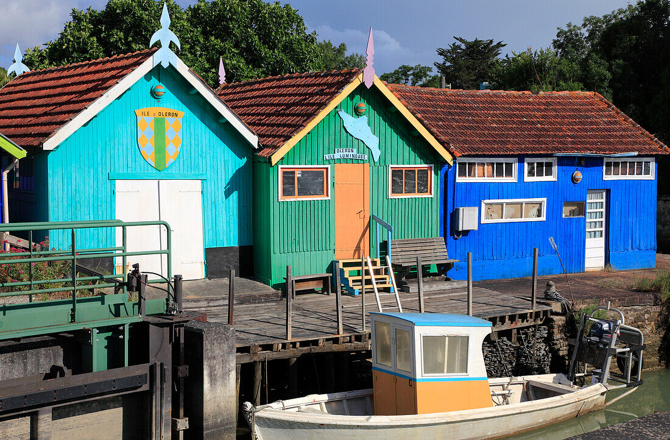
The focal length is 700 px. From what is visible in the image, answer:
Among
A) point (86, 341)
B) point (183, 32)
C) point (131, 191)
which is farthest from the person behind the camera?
point (183, 32)

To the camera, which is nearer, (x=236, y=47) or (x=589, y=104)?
(x=589, y=104)

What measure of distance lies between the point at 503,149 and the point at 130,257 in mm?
10203

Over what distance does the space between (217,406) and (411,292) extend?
25.5 ft

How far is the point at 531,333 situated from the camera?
15.4 meters

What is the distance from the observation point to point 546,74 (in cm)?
3744

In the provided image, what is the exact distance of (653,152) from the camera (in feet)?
69.3

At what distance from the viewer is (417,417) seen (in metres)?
11.2

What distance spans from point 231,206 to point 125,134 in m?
2.96

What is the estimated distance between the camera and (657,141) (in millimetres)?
21828

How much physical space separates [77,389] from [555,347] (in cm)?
1056

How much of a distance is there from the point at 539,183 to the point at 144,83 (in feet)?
36.5

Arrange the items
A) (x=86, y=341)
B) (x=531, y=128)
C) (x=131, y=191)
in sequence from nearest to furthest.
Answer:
(x=86, y=341) → (x=131, y=191) → (x=531, y=128)

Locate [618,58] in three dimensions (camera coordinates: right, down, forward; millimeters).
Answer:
(15363, -8763, 38156)

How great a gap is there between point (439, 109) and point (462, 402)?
35.6 feet

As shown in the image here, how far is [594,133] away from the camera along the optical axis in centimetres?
2158

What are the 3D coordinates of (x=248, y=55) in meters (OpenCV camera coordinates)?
(-4.09, -7.82, 33.41)

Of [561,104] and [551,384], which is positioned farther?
[561,104]

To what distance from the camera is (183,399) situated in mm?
10266

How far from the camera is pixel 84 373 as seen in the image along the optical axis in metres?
9.19

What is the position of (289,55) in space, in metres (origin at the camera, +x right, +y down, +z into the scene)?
(-2.19, -7.94, 33.94)

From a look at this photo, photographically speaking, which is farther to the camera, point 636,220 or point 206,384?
point 636,220

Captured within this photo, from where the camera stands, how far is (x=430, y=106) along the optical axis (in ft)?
67.7
